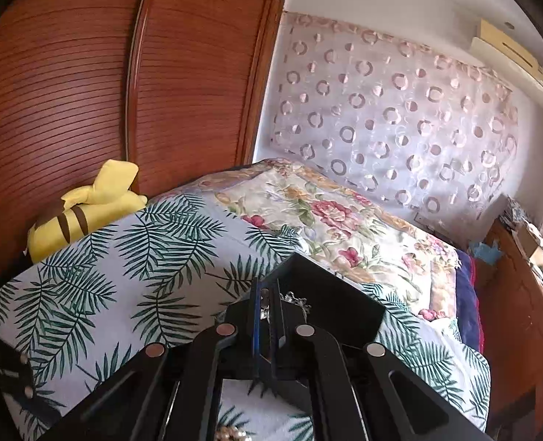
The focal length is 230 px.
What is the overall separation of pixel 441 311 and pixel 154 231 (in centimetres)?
95.3

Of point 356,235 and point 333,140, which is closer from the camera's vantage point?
point 356,235

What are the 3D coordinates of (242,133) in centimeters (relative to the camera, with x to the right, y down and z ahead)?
(-16.8, -51.8, 126.9)

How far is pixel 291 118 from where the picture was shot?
2.021 meters

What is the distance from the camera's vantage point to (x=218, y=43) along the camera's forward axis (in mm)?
781

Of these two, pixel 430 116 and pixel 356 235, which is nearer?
pixel 356 235

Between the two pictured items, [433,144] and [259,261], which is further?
[433,144]

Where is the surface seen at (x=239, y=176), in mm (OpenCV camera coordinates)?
(-162, -222, 1117)

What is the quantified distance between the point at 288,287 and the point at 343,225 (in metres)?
0.824

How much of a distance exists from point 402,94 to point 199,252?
1.941m

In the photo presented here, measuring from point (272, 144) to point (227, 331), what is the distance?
2318mm

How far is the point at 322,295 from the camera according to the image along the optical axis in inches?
9.69

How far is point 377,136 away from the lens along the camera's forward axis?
5.515ft

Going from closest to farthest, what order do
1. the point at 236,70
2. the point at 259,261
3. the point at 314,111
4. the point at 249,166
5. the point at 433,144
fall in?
the point at 259,261
the point at 236,70
the point at 249,166
the point at 433,144
the point at 314,111

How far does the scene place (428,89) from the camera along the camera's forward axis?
1262mm

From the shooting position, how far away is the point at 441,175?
1.478 m

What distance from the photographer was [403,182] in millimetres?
1705

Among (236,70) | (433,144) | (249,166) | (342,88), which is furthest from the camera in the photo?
(342,88)

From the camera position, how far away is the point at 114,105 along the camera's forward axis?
0.591 m

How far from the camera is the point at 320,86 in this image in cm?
174.5

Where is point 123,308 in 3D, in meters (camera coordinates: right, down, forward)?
(-0.170, 0.100, 0.206)

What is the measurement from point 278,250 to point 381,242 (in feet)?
2.606

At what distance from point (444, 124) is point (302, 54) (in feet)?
4.543
